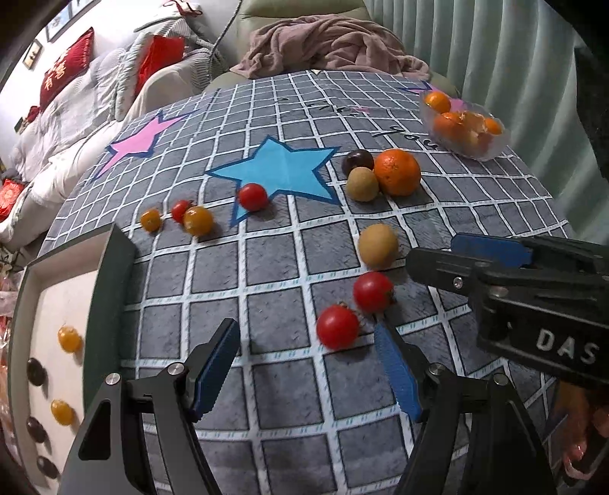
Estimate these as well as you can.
How much farther from the viewer is the dark-rimmed tray near (114, 274) than point (330, 326)?
Options: 3 mm | 10 mm | 5 mm | 20 mm
20 mm
Work out how far point (219, 306) is from the camera's viewpoint.
Options: 136 mm | 30 mm | 83 mm | 50 mm
136 mm
For this photo, is point (351, 379) or point (383, 138) closer to the camera?
Options: point (351, 379) | point (383, 138)
point (351, 379)
